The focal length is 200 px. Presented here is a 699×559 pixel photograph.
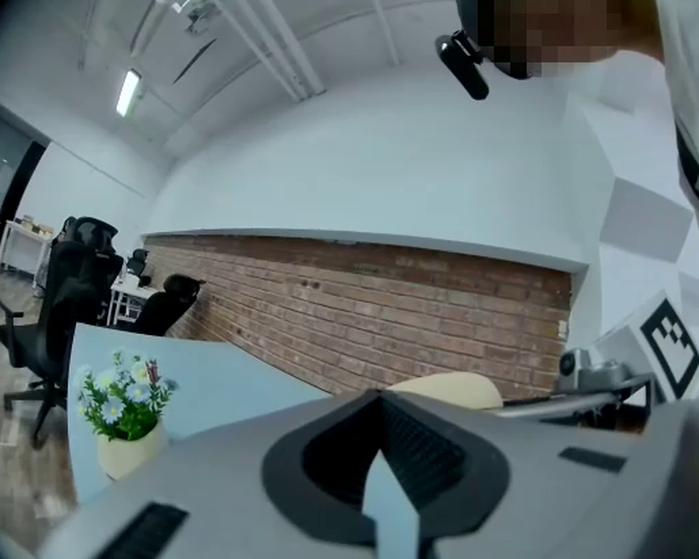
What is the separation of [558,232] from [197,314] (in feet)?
7.04

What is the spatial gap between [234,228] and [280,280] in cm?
49.8

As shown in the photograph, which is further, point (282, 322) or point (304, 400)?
point (282, 322)

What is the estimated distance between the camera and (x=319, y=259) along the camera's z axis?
40.40 inches

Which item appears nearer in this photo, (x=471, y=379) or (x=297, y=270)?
(x=471, y=379)

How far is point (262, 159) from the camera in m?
1.37

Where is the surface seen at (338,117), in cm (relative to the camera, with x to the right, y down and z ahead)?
(-10.2, -106.0, 115.8)

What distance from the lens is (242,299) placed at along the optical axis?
3.973 ft

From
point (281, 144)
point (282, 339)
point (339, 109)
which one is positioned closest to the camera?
point (282, 339)

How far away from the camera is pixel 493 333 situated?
595 millimetres

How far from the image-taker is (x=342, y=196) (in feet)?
2.93

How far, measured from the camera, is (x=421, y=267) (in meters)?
0.79

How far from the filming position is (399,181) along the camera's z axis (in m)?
0.79

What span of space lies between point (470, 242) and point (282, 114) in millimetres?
1950

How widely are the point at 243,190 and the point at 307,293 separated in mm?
934

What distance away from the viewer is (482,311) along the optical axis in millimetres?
635

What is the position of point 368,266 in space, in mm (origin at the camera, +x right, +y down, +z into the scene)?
(82, -57, 893)

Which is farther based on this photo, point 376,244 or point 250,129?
point 250,129

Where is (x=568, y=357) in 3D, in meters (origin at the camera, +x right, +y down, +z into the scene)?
(0.163, 0.059, 0.096)

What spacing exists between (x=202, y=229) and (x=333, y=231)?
4.196ft

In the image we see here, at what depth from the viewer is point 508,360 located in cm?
54.4

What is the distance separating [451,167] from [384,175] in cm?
28.3

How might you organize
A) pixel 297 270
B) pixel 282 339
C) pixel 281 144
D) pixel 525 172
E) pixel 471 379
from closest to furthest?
pixel 471 379
pixel 525 172
pixel 282 339
pixel 297 270
pixel 281 144
